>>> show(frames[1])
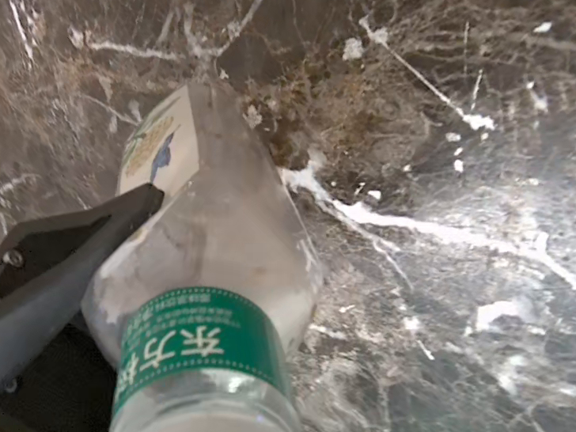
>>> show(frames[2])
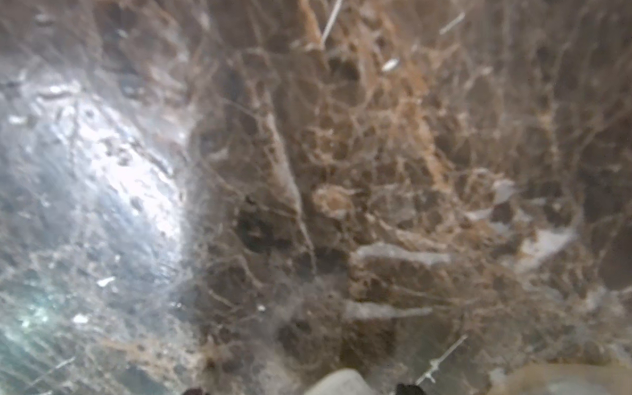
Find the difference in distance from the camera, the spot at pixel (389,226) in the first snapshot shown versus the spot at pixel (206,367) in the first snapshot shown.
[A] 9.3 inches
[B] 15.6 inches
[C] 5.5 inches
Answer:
C
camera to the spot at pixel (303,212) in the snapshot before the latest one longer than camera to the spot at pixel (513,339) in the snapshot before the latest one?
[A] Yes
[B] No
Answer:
A
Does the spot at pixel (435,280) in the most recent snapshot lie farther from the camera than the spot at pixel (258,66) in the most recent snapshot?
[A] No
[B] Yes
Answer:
B
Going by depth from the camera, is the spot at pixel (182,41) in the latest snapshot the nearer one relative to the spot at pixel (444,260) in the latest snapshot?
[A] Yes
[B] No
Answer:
A
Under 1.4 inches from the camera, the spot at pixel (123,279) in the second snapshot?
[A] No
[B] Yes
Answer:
A
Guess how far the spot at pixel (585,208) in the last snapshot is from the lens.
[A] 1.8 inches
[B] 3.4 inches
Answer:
B
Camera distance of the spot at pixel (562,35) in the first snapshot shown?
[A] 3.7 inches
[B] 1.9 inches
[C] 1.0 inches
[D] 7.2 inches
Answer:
D
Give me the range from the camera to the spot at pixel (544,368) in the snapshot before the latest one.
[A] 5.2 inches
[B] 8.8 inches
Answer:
B
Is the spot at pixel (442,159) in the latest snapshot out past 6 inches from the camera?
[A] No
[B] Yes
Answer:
A
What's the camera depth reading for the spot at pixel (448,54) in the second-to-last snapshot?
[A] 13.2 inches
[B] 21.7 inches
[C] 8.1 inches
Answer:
C
